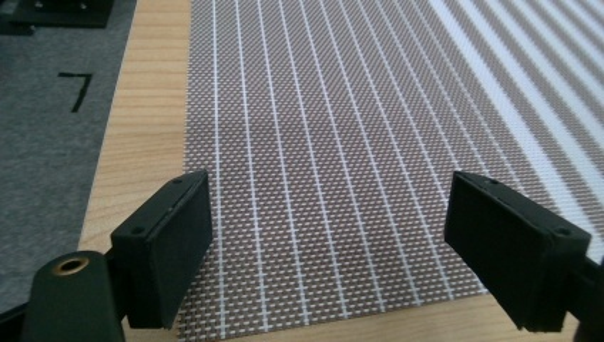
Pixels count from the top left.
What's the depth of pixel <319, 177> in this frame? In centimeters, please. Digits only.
12.4
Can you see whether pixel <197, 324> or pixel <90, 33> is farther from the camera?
pixel <90, 33>
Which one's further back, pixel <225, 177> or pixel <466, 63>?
pixel <466, 63>
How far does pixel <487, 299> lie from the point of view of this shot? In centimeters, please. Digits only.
10.7
